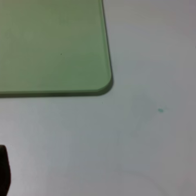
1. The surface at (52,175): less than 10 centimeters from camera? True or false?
False
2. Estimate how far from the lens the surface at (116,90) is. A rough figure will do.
Roughly 43 centimeters
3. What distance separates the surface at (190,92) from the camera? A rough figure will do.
Roughly 44 centimeters
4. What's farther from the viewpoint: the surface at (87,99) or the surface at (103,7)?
The surface at (103,7)
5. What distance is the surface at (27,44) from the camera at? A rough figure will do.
Roughly 46 centimeters
